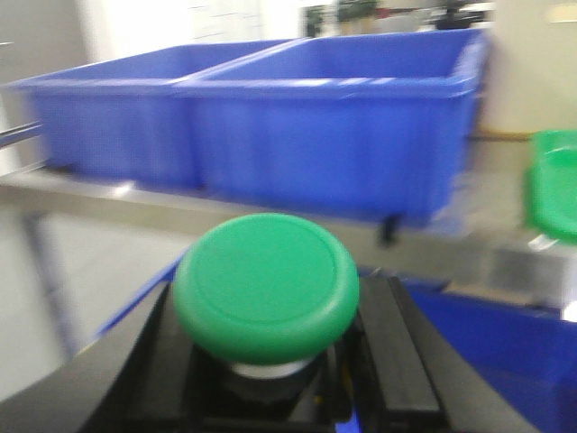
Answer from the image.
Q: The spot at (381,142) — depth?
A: In camera coordinates, the spot at (381,142) has a depth of 51.5 cm.
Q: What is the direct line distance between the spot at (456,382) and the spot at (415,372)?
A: The distance separating the spot at (456,382) and the spot at (415,372) is roughly 0.7 cm.
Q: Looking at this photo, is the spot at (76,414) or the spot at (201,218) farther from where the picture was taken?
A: Between the spot at (76,414) and the spot at (201,218), the object deeper in the scene is the spot at (201,218).
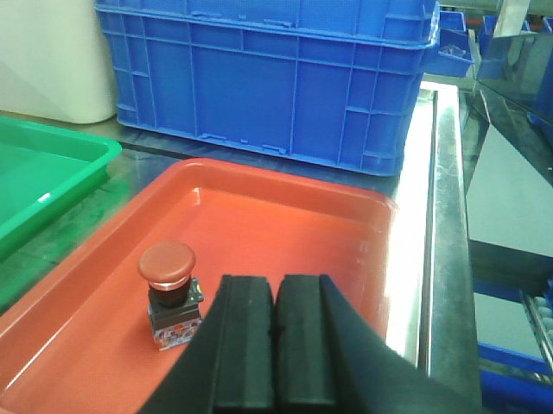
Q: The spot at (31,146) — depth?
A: In camera coordinates, the spot at (31,146) has a depth of 55.8 cm.
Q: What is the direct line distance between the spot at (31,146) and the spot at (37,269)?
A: The distance separating the spot at (31,146) and the spot at (37,269) is roughly 24.1 cm.
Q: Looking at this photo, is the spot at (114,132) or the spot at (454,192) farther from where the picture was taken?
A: Between the spot at (114,132) and the spot at (454,192), the object deeper in the scene is the spot at (114,132).
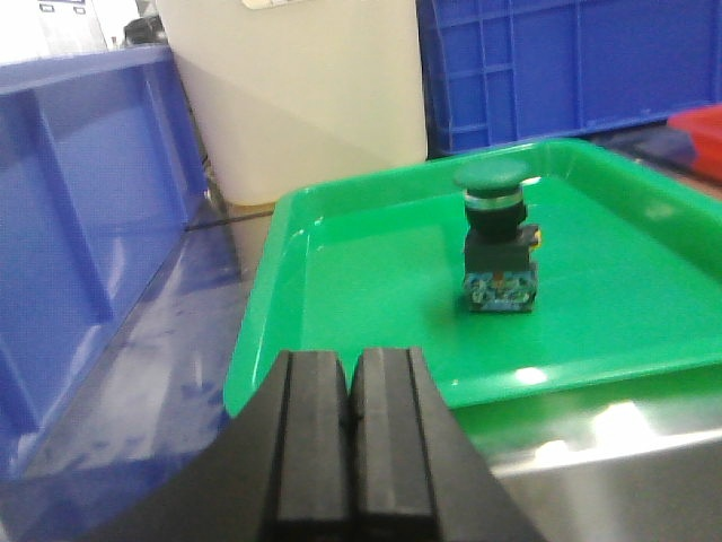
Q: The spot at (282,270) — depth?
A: In camera coordinates, the spot at (282,270) has a depth of 33.6 cm.
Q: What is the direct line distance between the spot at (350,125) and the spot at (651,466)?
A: The distance separating the spot at (350,125) and the spot at (651,466) is roughly 40.6 cm.
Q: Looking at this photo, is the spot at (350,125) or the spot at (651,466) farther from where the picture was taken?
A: Between the spot at (350,125) and the spot at (651,466), the object deeper in the scene is the spot at (350,125).
